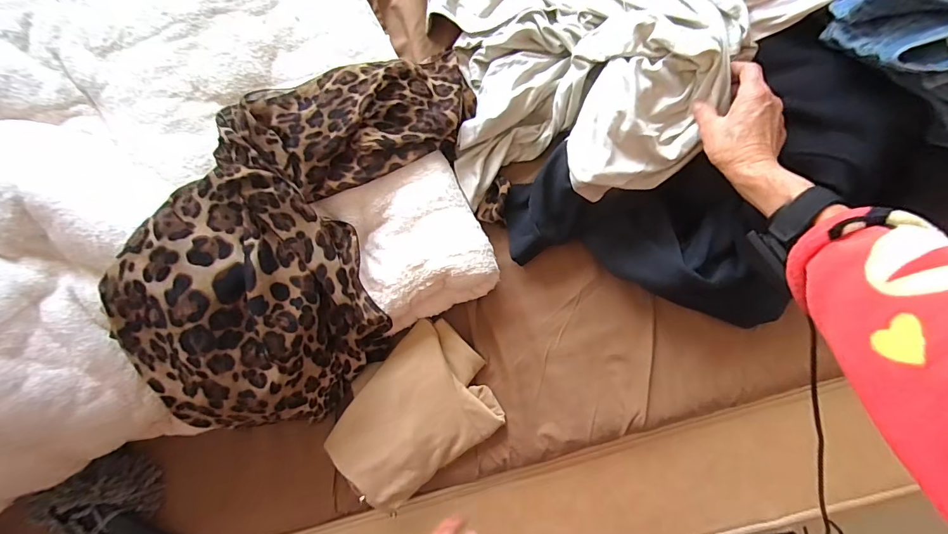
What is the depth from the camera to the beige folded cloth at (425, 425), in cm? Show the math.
Edge pixels: (345, 479), (481, 356)
Physical size parallel to the image plane ≈ 25.9 cm
Size in the image = √((481 - 345)² + (479 - 356)²) = 183 px
Focal length ≈ 420 px
Distance = focal length × physical size / size in the image = 420 × 25.9 / 183 = 59.4 cm
